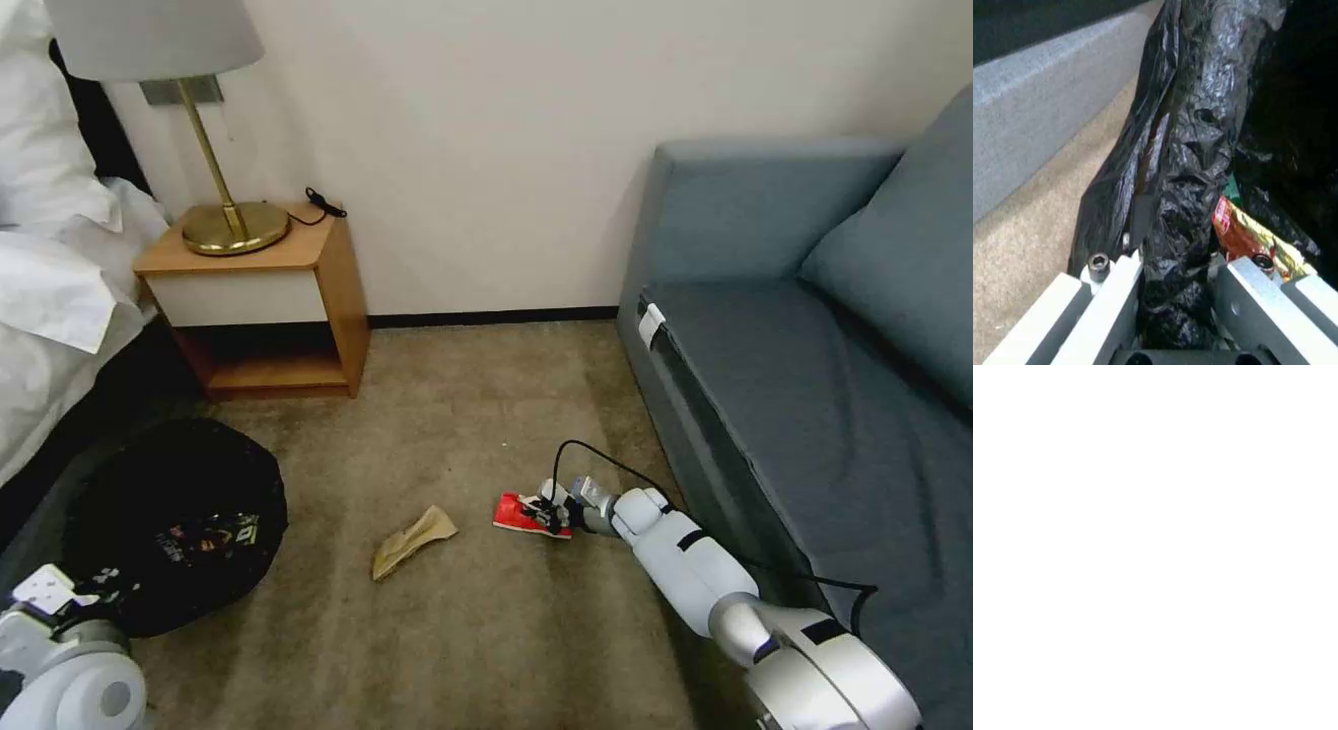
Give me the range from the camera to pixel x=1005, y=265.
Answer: 38.2 centimetres.
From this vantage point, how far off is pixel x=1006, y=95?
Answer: 31.9 centimetres.
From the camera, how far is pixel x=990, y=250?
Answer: 38.5 centimetres.
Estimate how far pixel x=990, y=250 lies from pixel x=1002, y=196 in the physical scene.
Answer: 7.2 centimetres.
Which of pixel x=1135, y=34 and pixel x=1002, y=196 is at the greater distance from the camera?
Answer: Pixel x=1135, y=34.
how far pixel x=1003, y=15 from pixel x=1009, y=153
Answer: 15.2 centimetres.
